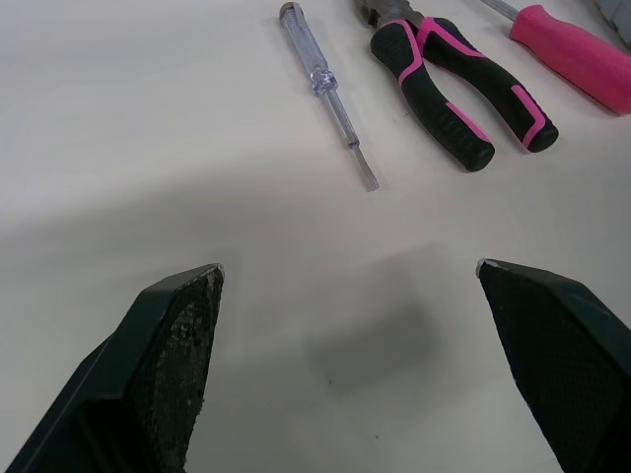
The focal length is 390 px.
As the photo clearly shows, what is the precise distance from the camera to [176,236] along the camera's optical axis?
0.129 meters

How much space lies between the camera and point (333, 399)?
11.0 centimetres

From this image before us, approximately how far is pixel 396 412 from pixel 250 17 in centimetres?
19.6

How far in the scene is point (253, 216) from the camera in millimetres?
137

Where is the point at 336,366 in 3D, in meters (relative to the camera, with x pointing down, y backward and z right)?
(0.038, -0.115, 0.005)

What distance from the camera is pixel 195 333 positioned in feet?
0.267

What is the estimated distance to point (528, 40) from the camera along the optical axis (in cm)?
21.2

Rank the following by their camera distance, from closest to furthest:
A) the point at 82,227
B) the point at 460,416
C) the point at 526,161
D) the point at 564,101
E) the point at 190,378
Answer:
the point at 190,378
the point at 460,416
the point at 82,227
the point at 526,161
the point at 564,101

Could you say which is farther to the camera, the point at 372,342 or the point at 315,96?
the point at 315,96

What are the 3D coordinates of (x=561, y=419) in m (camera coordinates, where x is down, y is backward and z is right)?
(0.033, -0.070, 0.043)

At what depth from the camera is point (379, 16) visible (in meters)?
0.202

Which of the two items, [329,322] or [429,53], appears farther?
[429,53]

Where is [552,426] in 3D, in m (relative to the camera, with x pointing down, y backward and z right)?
(0.036, -0.073, 0.043)

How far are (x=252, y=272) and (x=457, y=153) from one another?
3.83 inches

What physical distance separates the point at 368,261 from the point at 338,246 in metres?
0.011

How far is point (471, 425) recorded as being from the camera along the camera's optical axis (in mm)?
104

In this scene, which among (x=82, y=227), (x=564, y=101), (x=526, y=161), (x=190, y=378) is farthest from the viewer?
(x=564, y=101)

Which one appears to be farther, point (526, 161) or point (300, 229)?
point (526, 161)

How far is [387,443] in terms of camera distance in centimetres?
10.5

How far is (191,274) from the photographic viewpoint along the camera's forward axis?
0.089 m

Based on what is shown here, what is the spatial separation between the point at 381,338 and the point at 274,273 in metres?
0.039

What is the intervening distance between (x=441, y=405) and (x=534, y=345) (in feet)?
0.137

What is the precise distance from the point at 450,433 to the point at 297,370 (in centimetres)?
4.5
